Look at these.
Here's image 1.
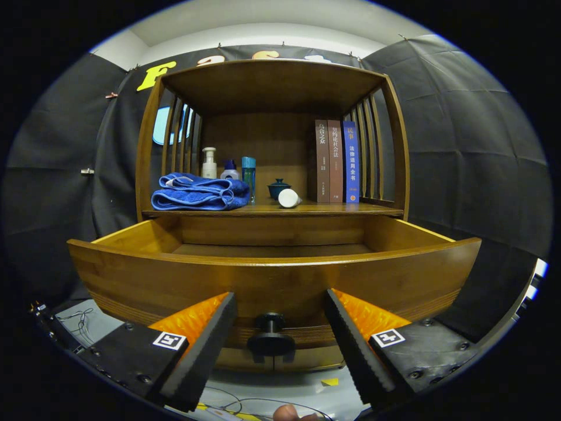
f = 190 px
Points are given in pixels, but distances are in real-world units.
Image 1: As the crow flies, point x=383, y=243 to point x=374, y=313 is 32 cm.
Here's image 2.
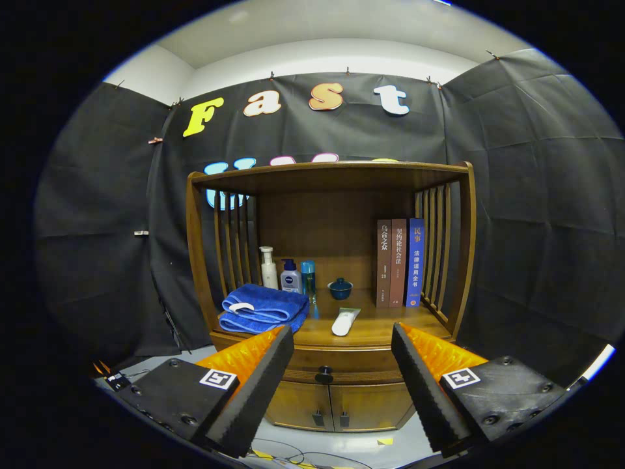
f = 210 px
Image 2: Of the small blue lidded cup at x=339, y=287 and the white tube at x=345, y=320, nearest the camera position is the white tube.
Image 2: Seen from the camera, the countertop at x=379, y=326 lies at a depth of 42 cm.
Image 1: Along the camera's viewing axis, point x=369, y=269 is 14 cm out.
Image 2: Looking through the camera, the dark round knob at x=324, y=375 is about 32 cm away.
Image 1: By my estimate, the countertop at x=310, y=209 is 35 cm from the camera.
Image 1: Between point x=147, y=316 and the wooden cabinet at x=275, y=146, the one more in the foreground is point x=147, y=316.
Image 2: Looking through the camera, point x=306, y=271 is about 57 cm away.
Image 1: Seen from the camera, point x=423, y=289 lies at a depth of 14 cm.
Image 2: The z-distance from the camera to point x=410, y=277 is 49 cm.
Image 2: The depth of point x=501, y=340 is 54 cm.
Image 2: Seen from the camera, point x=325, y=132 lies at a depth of 102 cm.
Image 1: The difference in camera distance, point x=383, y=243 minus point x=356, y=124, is -15 cm.
